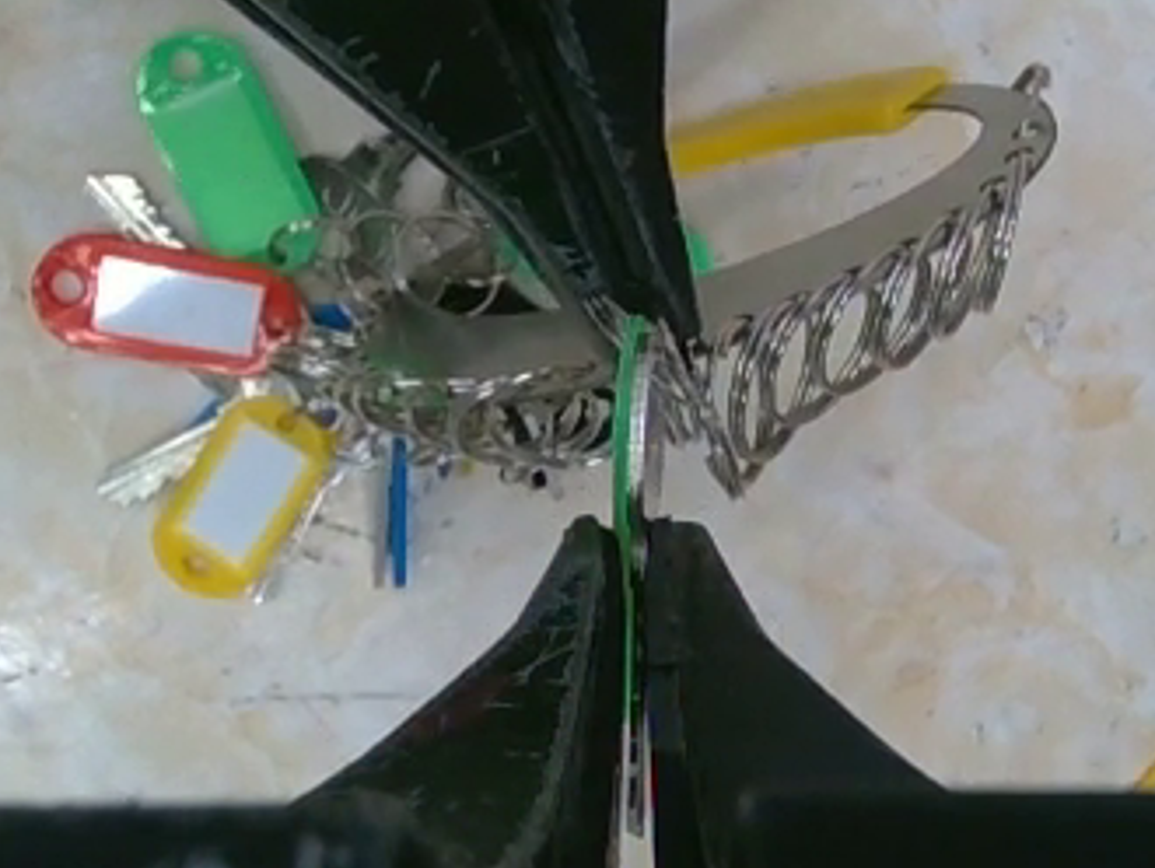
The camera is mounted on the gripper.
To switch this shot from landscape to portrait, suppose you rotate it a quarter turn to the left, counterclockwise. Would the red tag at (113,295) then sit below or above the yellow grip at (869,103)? below
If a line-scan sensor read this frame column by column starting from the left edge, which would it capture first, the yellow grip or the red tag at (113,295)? the red tag
